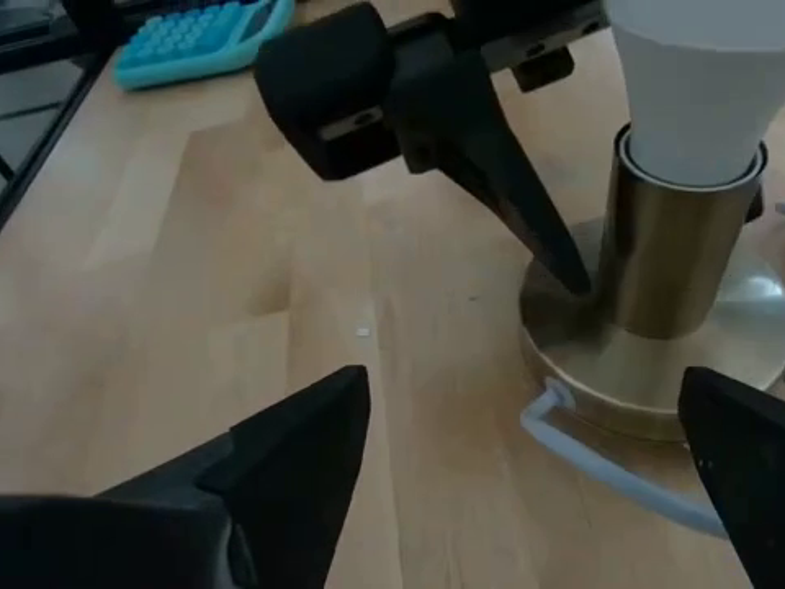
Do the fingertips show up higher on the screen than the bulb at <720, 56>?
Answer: no
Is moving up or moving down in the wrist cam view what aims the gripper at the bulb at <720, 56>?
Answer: up
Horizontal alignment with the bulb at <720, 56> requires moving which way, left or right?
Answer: right
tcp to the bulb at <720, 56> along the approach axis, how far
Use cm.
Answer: 2.8
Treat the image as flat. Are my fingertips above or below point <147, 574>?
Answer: above
